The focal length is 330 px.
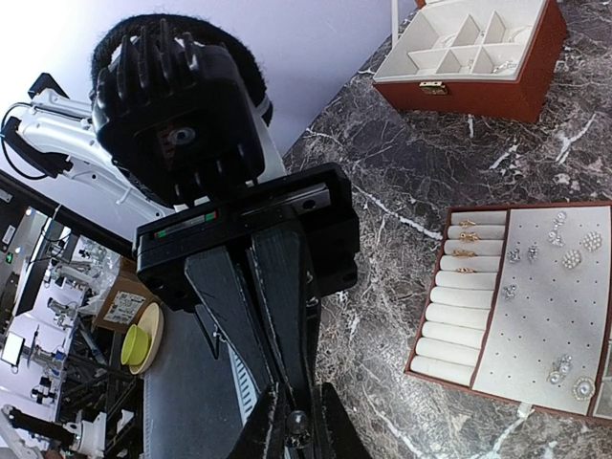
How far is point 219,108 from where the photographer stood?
0.226 ft

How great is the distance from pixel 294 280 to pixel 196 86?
0.074 metres

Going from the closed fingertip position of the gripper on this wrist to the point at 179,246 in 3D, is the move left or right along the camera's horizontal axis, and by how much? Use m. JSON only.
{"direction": "left", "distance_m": 0.048}

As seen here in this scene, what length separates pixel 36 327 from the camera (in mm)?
2653

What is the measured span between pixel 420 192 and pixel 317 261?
23.7 centimetres

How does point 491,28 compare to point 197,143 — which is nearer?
point 197,143

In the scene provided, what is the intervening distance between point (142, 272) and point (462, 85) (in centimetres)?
34.4

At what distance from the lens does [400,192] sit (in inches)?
14.73

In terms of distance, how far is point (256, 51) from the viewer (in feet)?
1.929

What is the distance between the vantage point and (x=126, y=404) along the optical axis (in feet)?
2.216

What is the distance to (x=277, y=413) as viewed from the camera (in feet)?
0.244

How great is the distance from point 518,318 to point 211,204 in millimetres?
215

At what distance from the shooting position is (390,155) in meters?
0.416

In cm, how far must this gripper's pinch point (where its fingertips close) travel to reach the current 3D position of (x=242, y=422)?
35.8

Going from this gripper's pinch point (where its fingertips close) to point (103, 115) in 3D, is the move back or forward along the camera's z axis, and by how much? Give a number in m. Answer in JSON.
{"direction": "back", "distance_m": 0.034}

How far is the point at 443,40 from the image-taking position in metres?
0.427

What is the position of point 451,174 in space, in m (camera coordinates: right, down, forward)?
(0.168, -0.060, 0.325)

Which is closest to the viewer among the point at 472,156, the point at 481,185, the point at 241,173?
the point at 241,173

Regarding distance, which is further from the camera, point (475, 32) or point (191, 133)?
point (475, 32)

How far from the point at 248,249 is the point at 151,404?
0.684 m

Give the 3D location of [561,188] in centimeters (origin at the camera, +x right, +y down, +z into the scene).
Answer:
(23.1, -3.6, 22.0)

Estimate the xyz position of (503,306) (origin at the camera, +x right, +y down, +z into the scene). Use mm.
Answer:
(152, 56, 204)

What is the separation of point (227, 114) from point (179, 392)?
60.9 centimetres

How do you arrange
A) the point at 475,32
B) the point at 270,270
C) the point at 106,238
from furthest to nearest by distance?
1. the point at 106,238
2. the point at 475,32
3. the point at 270,270

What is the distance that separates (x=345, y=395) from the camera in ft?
0.976

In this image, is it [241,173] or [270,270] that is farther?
[270,270]

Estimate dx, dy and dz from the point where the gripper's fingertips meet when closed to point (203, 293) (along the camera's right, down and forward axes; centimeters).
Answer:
(-3.5, -2.9, 2.2)
